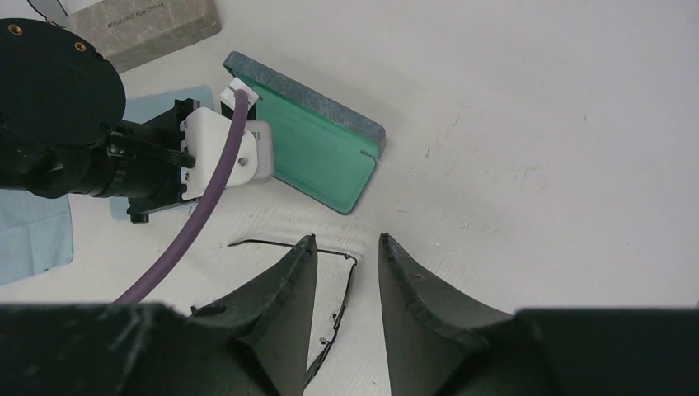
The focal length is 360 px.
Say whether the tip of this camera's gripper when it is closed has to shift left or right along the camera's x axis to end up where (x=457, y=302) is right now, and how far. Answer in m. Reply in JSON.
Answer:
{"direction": "right", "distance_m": 0.025}

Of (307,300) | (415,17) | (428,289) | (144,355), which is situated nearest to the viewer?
(144,355)

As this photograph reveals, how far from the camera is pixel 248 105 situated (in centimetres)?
22.9

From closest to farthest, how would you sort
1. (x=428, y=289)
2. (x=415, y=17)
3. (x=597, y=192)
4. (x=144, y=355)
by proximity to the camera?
(x=144, y=355), (x=428, y=289), (x=597, y=192), (x=415, y=17)

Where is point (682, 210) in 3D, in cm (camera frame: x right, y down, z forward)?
(32.2, 0.9, 34.2)

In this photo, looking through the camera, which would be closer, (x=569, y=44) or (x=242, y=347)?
(x=242, y=347)

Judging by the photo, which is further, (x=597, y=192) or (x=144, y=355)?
(x=597, y=192)

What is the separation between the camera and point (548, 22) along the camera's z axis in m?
0.372

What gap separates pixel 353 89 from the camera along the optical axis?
38.7cm

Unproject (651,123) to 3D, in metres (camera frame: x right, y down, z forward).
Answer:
(0.301, -0.078, 0.352)

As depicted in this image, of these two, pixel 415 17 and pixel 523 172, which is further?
pixel 415 17

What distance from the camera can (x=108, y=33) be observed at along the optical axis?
0.386 m

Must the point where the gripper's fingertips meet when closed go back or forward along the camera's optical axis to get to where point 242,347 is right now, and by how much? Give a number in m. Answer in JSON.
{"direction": "back", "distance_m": 0.103}

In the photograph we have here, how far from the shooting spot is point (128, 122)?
244 millimetres

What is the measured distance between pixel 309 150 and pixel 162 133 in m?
0.150

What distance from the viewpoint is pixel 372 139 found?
29.7cm

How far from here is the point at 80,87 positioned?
172mm

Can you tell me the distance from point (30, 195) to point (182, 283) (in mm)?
218

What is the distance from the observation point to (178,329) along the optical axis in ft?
0.117

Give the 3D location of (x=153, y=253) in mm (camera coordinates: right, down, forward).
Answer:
(-218, 58, 393)

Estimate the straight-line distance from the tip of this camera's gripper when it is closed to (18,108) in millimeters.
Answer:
154

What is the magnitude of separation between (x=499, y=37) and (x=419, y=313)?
39.0 cm

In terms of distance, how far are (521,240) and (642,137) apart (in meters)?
0.158

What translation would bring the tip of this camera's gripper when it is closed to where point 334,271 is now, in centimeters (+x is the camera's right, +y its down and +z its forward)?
(-1.5, 5.6, 22.2)

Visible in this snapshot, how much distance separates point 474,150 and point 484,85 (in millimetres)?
71

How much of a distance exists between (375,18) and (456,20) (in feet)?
0.287

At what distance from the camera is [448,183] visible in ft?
1.208
